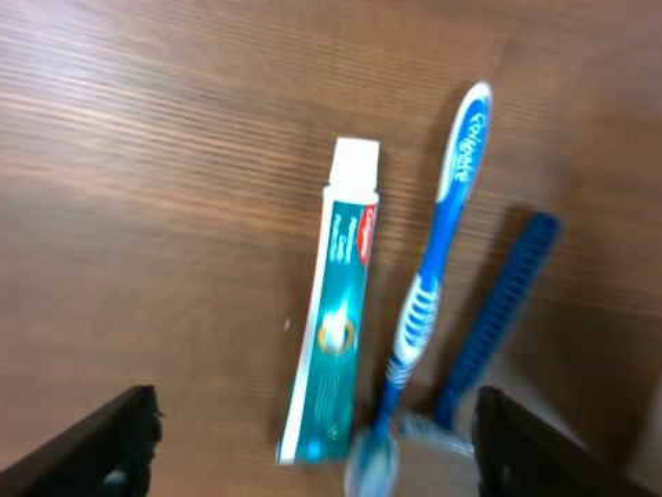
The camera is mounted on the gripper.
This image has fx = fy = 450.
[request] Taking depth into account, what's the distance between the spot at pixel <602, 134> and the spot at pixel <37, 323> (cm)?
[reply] ~25.3 centimeters
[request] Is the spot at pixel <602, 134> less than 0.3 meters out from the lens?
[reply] yes
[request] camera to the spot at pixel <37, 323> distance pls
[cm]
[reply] ~18.5 centimeters
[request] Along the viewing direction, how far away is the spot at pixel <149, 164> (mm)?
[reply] ~176 millimeters
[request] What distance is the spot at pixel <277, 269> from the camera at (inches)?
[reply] ~7.5 inches
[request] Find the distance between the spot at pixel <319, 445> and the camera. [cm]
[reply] ~19.2 centimeters
